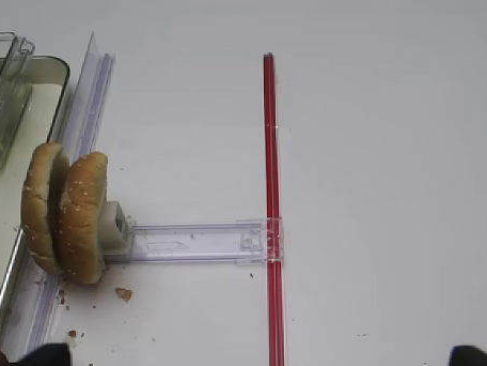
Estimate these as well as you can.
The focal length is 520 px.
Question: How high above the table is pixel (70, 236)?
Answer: Roughly 6.6 centimeters.

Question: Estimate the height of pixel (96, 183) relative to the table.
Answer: Roughly 7.7 centimeters.

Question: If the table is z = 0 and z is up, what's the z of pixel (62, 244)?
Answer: Roughly 5.9 centimeters.

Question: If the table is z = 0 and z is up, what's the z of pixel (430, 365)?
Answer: Roughly 0.0 centimeters.

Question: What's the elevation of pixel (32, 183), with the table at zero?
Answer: Roughly 8.9 centimeters.

